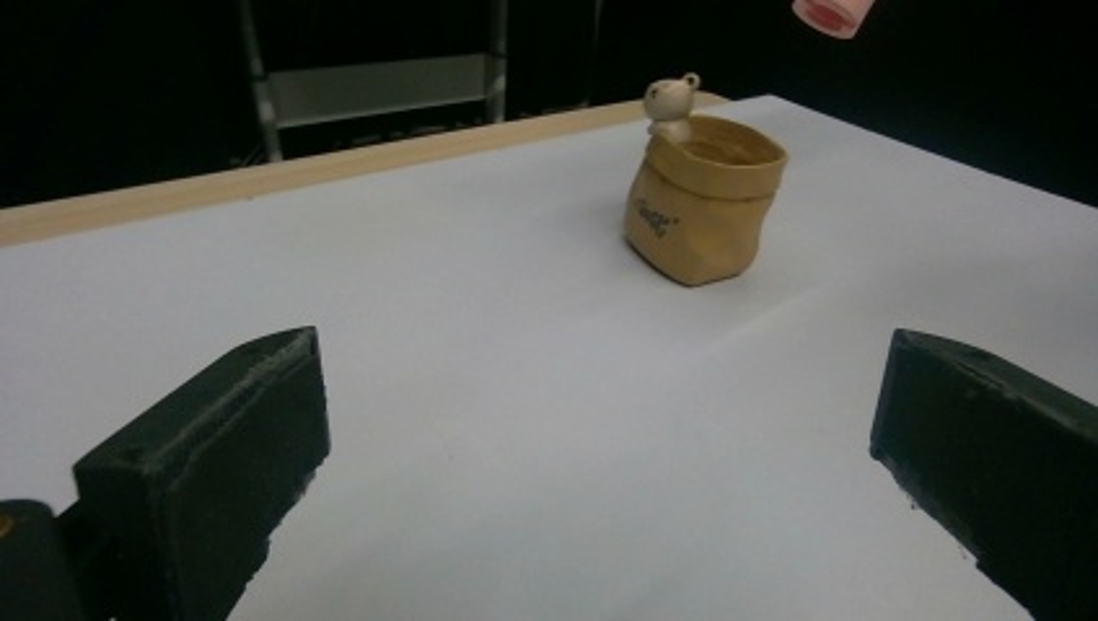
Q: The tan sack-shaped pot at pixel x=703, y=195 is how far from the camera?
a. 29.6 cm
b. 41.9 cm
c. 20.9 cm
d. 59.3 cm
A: a.
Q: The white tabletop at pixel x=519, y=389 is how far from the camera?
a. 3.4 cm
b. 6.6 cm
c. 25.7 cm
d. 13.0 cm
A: c.
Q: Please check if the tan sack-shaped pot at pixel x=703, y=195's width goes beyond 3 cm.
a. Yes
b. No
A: a.
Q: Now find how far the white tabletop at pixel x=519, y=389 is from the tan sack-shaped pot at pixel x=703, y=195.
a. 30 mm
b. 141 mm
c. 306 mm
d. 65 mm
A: b.
